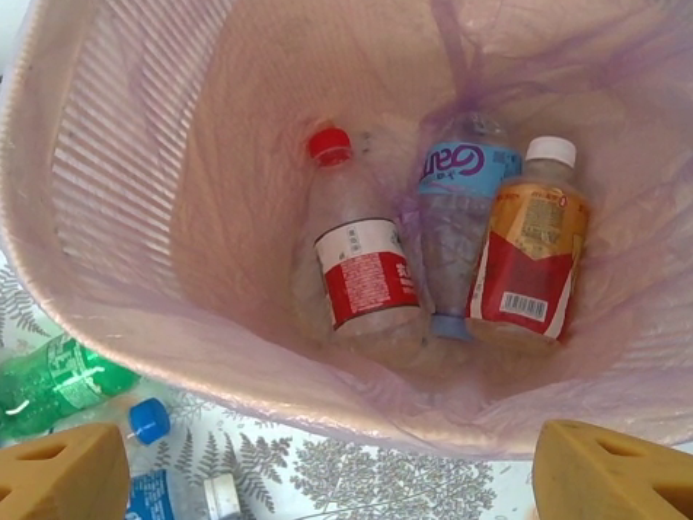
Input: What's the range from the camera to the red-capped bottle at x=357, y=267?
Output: 384 millimeters
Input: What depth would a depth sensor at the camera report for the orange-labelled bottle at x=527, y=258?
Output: 332 millimeters
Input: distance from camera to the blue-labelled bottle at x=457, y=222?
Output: 404 millimeters
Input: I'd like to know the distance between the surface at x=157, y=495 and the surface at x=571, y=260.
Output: 306 millimeters
